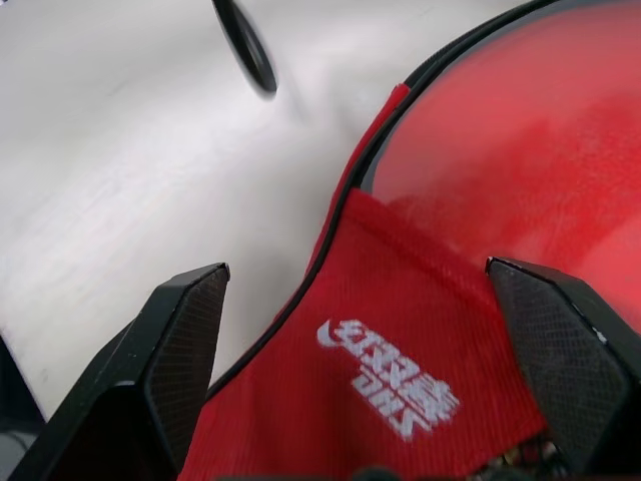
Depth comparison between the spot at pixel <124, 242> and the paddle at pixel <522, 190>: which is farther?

I'd go with the spot at pixel <124, 242>.

